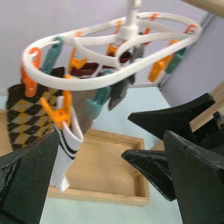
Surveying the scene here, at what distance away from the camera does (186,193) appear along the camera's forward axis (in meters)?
0.103

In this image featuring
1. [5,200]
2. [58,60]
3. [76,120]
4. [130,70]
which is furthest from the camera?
[58,60]

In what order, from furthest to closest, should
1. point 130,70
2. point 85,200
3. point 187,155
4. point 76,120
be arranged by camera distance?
point 85,200, point 76,120, point 130,70, point 187,155

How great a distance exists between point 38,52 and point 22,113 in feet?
0.348

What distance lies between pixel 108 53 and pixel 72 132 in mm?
194

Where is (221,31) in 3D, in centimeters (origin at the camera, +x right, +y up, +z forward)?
(47.0, 34.9, 78.0)

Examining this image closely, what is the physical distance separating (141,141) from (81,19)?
48.6 centimetres

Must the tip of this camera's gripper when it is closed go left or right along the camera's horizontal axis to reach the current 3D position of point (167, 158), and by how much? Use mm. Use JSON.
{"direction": "right", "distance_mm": 44}

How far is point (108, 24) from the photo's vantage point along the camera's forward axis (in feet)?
0.982

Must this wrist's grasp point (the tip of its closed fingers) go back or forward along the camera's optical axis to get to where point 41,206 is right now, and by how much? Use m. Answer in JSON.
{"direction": "back", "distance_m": 0.034}

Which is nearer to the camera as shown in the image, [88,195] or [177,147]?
[177,147]

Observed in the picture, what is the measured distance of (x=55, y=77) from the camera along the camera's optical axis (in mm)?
177

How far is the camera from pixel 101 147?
0.686 metres

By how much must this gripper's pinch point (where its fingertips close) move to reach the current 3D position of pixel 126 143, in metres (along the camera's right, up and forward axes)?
(0.058, -0.107, 0.576)

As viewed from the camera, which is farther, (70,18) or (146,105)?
(146,105)

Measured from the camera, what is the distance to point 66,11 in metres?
0.563

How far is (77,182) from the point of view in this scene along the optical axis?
578 millimetres

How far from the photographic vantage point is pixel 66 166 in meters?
0.262

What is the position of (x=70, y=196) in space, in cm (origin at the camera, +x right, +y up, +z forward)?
(-12.0, -24.7, 52.6)

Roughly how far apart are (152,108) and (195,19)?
1.459 feet

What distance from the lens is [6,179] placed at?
78mm

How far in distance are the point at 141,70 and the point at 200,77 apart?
0.286m

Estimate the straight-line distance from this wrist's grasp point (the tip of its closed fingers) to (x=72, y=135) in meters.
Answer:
0.076

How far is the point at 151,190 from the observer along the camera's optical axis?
2.134 ft

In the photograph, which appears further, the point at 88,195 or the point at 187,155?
the point at 88,195

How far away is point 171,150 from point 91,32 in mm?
226

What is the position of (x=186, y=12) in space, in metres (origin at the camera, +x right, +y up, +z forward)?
(0.306, 0.414, 0.749)
